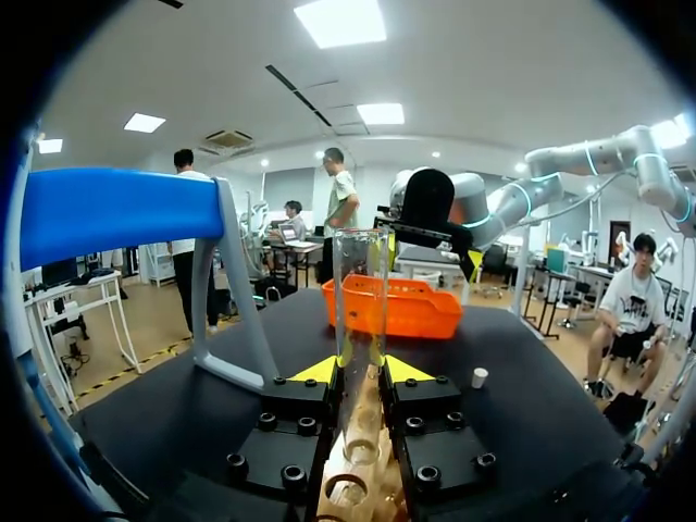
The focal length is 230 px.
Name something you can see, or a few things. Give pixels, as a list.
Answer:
- glass tube [362,285]

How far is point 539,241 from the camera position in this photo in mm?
4434

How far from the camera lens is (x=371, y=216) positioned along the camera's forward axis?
17.229ft

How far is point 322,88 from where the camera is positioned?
2026mm

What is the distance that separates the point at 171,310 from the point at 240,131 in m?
2.93

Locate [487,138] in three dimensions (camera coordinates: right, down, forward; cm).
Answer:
(211.9, -221.1, 291.6)

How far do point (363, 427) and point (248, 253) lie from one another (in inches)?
114.35

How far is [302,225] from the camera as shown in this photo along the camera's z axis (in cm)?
298.9

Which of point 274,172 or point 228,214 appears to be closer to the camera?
point 228,214

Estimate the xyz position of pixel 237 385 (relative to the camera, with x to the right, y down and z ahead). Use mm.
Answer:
(-169, 157, 261)

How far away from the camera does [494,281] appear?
14.846ft

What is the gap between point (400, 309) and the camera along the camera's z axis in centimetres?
43.8

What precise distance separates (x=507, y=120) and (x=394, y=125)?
174.3 cm

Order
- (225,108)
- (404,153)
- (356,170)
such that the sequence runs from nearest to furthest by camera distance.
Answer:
1. (225,108)
2. (404,153)
3. (356,170)

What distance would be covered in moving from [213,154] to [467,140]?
15.712ft

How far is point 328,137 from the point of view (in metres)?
3.54

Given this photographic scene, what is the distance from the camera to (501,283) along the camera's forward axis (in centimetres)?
444.8

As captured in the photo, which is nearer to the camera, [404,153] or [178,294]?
[178,294]
